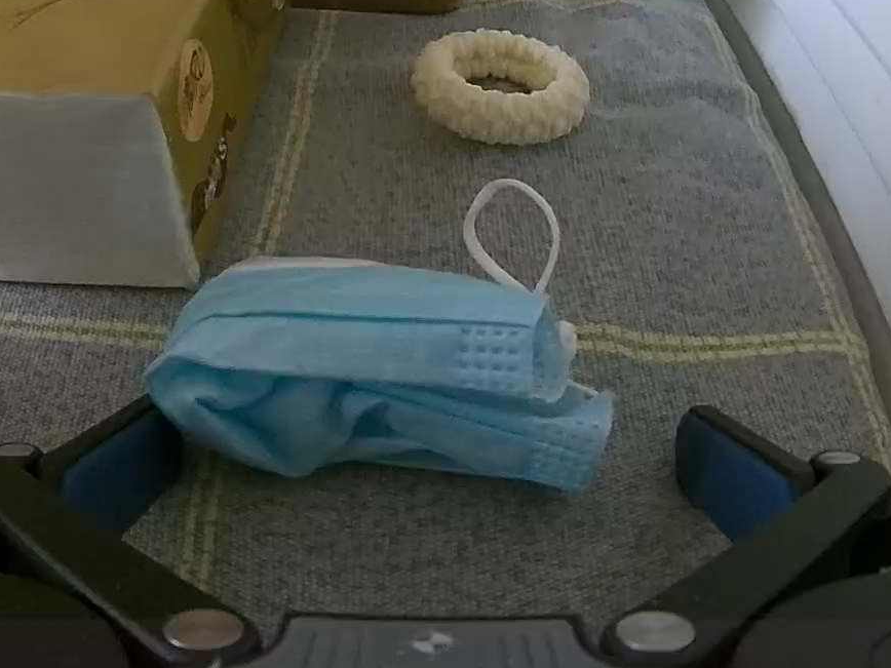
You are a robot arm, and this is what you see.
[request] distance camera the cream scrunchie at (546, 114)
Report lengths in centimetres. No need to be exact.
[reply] 20
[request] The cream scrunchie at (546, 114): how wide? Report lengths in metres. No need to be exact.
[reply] 0.05
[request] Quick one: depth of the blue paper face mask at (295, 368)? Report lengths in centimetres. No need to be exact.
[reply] 12
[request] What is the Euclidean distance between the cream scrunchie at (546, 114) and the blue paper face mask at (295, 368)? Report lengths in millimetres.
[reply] 105
